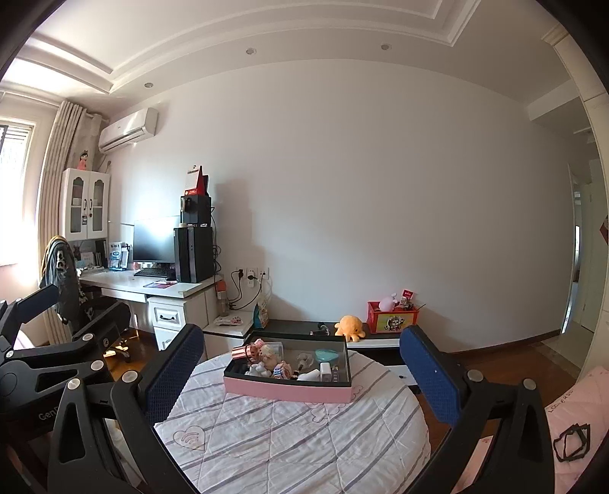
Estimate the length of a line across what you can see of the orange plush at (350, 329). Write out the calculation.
Real size ≈ 15.0 cm
Endpoints: (350, 315), (350, 339)
Size in pixels = 339 - 315 = 24 px
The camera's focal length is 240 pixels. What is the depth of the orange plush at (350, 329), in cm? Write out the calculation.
Depth = focal length × real size / size in pixels = 240 × 15.0 / 24 = 150.0 cm
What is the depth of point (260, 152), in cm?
162.6
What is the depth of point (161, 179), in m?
1.74
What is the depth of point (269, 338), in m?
0.68
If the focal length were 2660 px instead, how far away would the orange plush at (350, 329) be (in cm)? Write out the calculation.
Depth = focal length × real size / size in pixels = 2660 × 15.0 / 24 = 1662.5 cm
